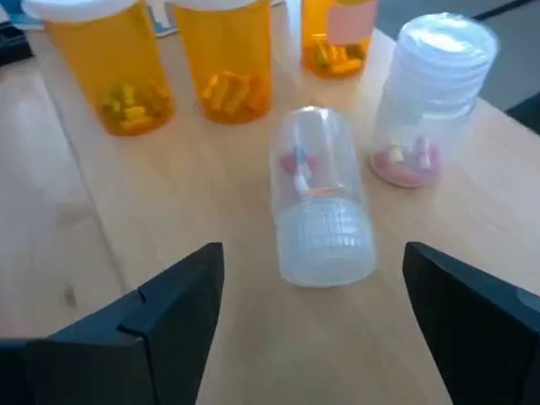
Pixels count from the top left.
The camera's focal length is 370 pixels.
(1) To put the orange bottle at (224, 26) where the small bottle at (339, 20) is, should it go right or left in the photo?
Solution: Right
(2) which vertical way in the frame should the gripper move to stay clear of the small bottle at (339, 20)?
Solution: Down
